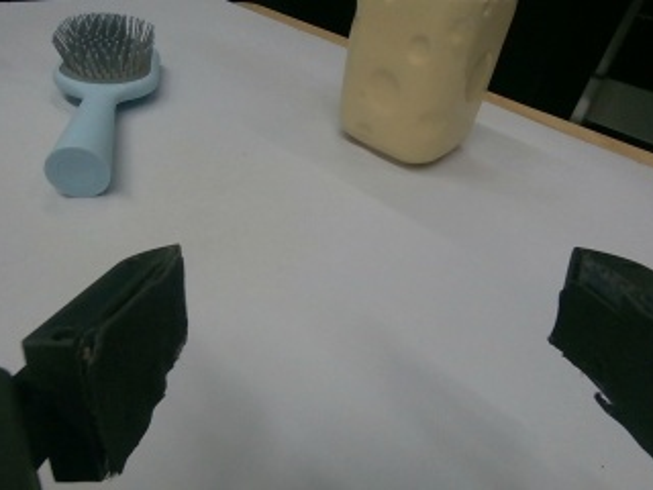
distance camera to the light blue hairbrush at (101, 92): 298 millimeters
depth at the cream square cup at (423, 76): 269 millimeters
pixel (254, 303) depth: 198 millimeters
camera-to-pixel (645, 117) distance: 1486 millimeters
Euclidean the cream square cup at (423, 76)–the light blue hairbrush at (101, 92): 213 millimeters
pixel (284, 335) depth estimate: 187 millimeters
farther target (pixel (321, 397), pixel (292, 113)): pixel (292, 113)
